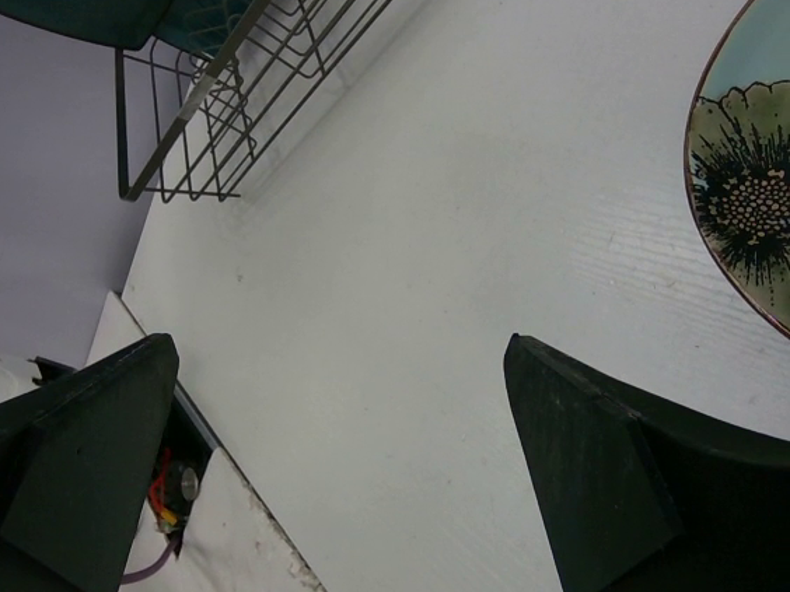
| claw tip to the flowered plate at [741, 207] distance (mm) | 177 |
